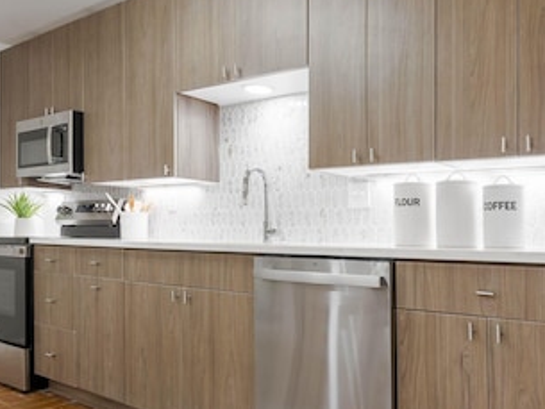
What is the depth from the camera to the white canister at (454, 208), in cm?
214.5
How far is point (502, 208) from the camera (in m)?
2.049
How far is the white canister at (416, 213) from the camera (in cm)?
226.6
